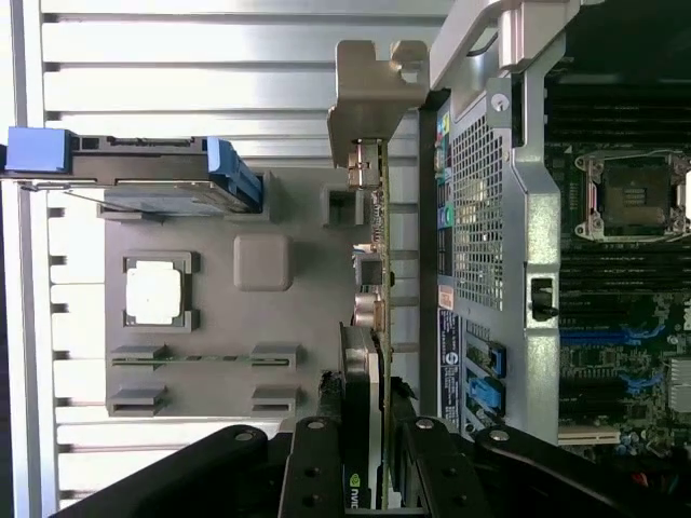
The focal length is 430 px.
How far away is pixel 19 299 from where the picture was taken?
0.35 meters

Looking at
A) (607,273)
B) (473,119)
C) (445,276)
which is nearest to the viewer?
(473,119)

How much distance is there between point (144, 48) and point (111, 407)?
29.2 cm

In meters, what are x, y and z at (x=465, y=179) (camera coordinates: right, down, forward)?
(0.079, -0.055, 0.276)

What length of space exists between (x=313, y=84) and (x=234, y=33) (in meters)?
0.08

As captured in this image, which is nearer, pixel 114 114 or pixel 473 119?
pixel 473 119

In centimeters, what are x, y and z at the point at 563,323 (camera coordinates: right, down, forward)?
(18.0, 4.9, 34.9)

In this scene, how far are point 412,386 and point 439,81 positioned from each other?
0.24 metres

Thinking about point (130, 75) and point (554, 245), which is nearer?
point (554, 245)

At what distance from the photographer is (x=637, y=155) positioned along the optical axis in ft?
1.13

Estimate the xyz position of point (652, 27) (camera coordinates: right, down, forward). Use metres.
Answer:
(0.184, -0.141, 0.251)

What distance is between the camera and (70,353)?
13.89 inches

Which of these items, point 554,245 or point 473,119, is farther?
point 473,119

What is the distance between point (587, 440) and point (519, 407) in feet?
0.64

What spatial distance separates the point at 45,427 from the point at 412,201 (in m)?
0.36

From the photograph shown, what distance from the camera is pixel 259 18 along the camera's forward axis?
0.35 metres

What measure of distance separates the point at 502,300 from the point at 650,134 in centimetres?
24.6

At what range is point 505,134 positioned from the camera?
21.3cm

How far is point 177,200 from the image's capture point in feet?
0.82

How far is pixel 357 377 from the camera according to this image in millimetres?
135

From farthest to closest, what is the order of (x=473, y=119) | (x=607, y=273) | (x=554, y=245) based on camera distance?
1. (x=607, y=273)
2. (x=473, y=119)
3. (x=554, y=245)

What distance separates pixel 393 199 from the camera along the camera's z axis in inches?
14.14

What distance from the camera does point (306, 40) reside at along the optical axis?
354 mm
